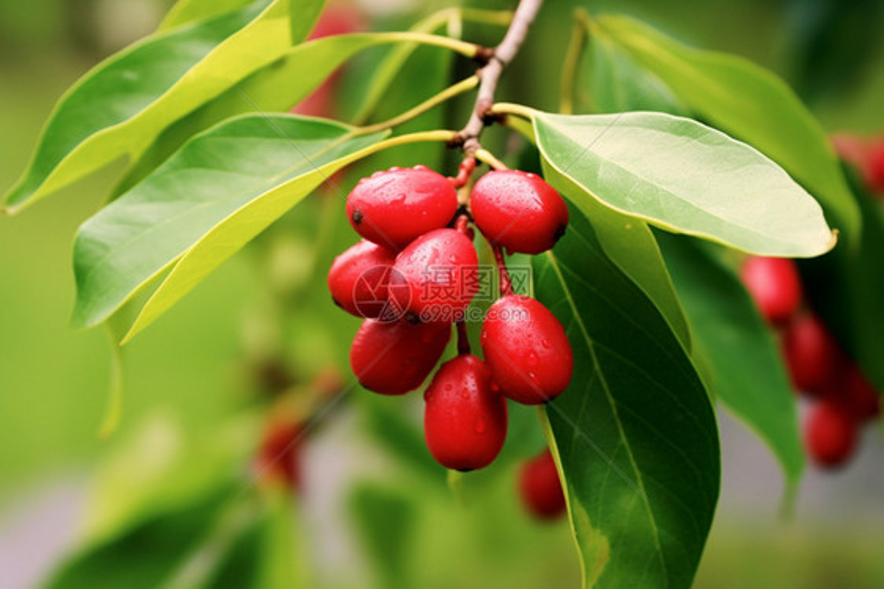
Farther one, the green leaf at <206, 207> or the cluster of red berries at <439, 295>? The green leaf
Measure the cluster of red berries at <439, 295> to the ripe red fruit at <464, 414>, straight line. Answer in m. Approximately 0.018 m
Tell me the distance from the viewpoint to pixel <629, 237>. Answer in m. Approximately 0.176 m
From where the camera sits, does pixel <729, 342> lie nearer than the ripe red fruit at <464, 414>? (yes/no) No
How long would a straight line from pixel <629, 237> to the green leaf at <206, 207> be? Answer in m. Approximately 0.066 m
Distance from camera to pixel <730, 358>: does it exceed 0.46 m? (yes/no) No
How far away does pixel <584, 407> sit from the point where this was shot? Answer in m. Approximately 0.191 m
What's the as-the-crow-flies distance from pixel <584, 407> to pixel <729, 342>? Answer in m. Approximately 0.069 m
